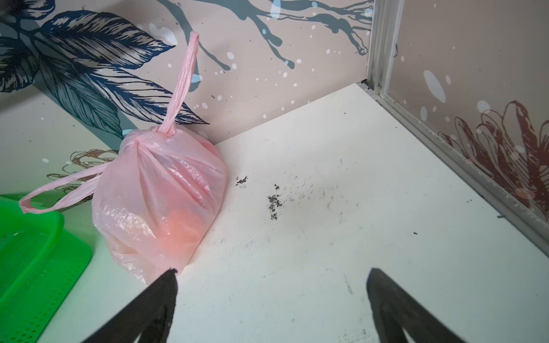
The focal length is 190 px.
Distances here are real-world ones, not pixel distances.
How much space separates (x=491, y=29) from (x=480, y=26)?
1.5cm

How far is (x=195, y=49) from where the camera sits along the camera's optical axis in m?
0.300

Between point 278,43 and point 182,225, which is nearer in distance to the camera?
point 182,225

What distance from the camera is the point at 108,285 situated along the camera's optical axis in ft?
1.154

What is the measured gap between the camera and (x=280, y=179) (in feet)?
1.244

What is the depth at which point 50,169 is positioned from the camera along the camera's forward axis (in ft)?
1.461

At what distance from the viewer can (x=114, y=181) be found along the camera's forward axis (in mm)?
275

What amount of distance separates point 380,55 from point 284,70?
22.1 centimetres

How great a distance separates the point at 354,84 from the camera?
0.478 meters

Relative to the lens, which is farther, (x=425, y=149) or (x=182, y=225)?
(x=425, y=149)

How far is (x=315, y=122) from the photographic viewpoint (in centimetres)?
44.0

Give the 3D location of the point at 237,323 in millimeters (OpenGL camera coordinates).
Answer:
(-50, -199, -262)

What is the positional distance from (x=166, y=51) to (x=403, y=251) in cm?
49.6

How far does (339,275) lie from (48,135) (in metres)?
0.608

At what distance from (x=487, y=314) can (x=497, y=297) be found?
2.2cm

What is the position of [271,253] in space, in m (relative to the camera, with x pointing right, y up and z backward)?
(-0.004, -0.126, -0.303)

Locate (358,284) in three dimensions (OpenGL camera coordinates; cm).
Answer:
(11.2, -14.2, -25.1)

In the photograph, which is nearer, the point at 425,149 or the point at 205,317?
the point at 205,317

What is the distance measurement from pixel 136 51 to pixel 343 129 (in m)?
0.417

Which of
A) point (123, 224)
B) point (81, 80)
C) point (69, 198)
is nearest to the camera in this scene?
point (123, 224)

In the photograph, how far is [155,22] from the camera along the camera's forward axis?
32.6 centimetres

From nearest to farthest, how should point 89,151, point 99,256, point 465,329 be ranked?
point 465,329 → point 99,256 → point 89,151

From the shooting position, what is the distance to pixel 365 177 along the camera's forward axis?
33.3 centimetres
